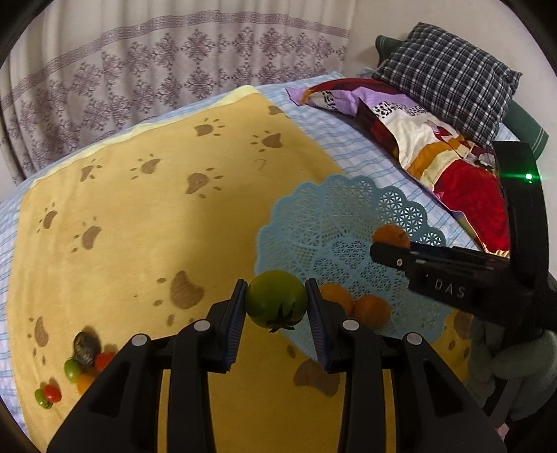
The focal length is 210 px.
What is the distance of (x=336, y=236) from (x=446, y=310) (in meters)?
0.16

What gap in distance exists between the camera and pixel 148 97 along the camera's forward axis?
57.5 cm

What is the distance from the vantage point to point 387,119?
0.35 metres

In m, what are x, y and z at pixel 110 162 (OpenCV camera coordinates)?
(-0.330, -0.135, 0.315)

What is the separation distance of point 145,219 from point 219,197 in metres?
0.11

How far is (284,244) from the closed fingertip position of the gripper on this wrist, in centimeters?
10.2

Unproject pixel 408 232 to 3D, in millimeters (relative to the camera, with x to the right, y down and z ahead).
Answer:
(166, 3, 234)

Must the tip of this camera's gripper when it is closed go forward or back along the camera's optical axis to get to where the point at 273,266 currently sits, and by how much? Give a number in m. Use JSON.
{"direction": "forward", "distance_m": 0.073}

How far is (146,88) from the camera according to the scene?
0.55 m

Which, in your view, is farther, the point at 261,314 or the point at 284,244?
the point at 284,244

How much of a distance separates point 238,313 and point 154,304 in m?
0.16

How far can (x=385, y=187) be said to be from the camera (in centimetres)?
24.1

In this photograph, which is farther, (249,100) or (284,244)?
(249,100)

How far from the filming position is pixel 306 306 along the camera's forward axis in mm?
106

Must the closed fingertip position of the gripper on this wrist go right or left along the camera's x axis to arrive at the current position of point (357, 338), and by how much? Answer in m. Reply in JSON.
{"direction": "right", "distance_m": 0.030}

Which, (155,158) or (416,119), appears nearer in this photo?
(155,158)

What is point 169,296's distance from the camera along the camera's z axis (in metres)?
0.20

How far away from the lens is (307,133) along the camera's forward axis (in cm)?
41.1

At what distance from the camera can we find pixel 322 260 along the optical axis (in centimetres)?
24.3

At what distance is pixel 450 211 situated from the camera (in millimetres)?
289

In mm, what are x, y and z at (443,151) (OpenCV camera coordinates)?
(341, -160, 316)

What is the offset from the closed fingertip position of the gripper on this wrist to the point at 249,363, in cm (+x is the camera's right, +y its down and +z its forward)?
(-2.5, 9.1, 4.2)

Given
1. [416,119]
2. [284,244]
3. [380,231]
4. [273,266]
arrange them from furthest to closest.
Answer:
1. [416,119]
2. [284,244]
3. [273,266]
4. [380,231]

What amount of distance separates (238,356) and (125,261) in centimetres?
18.0

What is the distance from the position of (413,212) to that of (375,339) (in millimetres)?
219

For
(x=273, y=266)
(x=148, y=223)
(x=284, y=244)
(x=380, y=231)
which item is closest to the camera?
(x=380, y=231)

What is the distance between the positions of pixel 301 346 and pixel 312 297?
75 mm
